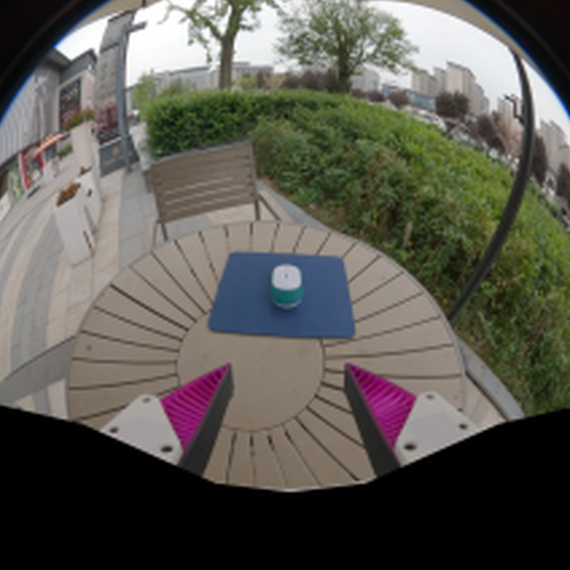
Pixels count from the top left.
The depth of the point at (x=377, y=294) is 45.3 cm.
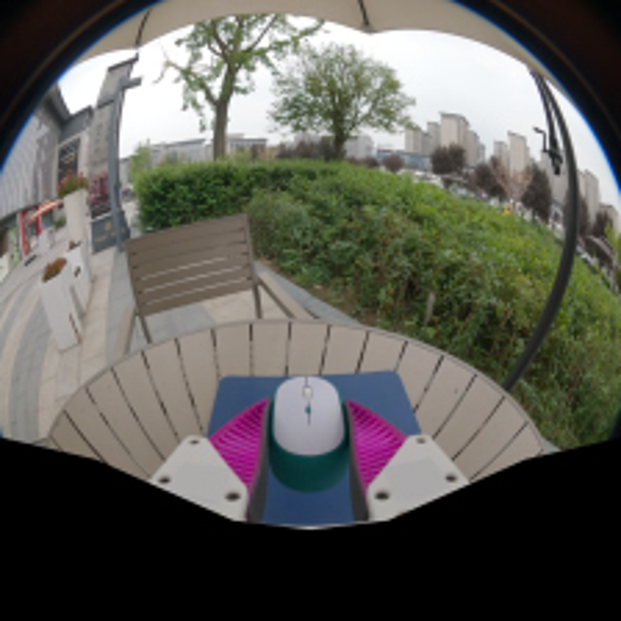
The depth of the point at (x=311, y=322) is 44.1 cm.
